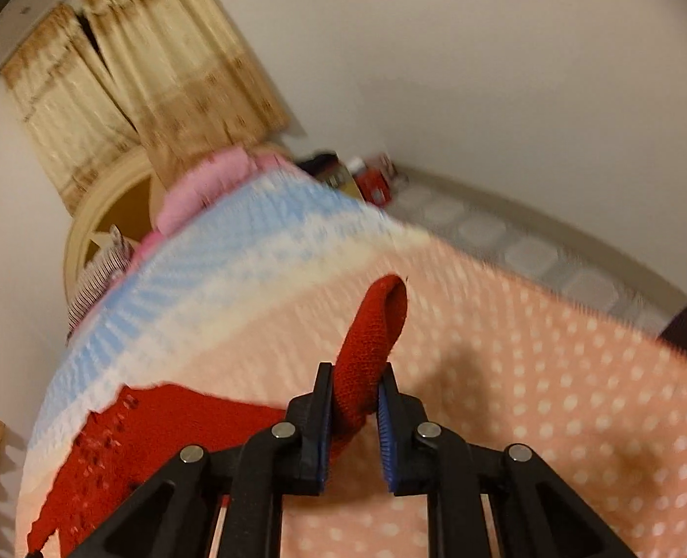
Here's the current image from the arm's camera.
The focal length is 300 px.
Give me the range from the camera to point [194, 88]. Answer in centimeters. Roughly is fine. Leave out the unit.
134
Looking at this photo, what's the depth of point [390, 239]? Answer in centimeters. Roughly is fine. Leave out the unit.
44
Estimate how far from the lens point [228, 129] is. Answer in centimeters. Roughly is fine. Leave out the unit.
152
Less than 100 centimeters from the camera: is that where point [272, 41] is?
No.
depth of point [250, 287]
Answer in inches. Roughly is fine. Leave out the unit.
19
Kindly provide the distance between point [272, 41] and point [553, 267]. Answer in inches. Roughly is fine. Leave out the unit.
76
